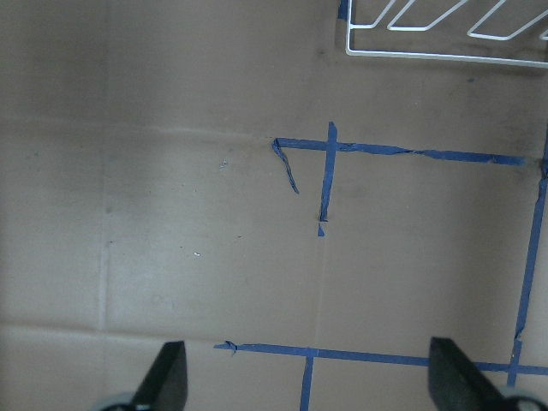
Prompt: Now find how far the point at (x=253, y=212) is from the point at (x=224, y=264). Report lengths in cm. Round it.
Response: That's roughly 7 cm.

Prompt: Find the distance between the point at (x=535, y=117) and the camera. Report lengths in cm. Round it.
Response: That's 43 cm.

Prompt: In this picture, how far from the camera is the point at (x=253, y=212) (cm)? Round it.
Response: Looks like 45 cm.

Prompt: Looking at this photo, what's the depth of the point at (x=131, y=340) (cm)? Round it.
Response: Somewhere near 47 cm.

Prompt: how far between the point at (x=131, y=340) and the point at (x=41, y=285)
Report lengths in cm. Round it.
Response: approx 12 cm

